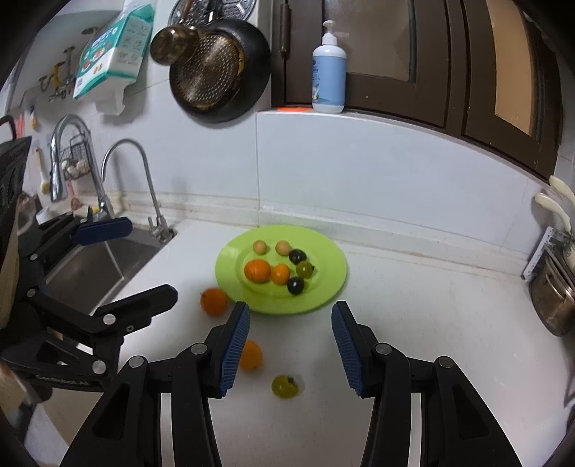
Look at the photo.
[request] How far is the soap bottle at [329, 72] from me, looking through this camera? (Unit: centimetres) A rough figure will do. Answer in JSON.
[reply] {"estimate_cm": 28}
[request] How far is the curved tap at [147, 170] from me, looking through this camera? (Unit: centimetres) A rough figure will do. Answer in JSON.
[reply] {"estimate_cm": 37}
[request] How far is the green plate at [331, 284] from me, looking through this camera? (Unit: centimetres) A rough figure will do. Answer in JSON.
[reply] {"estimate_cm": 33}
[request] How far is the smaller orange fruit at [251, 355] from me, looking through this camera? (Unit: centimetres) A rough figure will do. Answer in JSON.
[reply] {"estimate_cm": 22}
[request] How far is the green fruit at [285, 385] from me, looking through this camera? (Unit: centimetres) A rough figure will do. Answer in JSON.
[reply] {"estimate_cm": 20}
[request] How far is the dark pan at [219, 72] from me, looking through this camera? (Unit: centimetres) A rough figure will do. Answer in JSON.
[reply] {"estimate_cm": 27}
